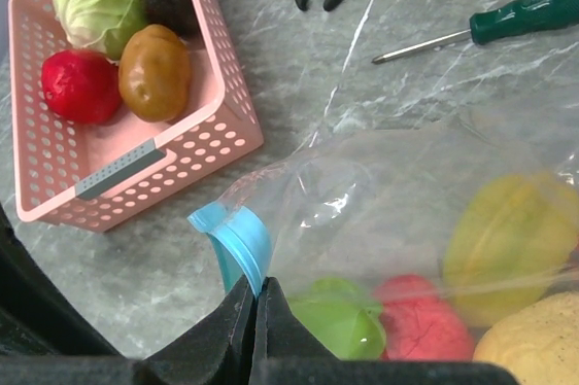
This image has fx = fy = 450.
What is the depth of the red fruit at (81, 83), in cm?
41.9
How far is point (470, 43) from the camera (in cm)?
32.8
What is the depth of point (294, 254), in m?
0.352
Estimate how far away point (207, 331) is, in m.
0.093
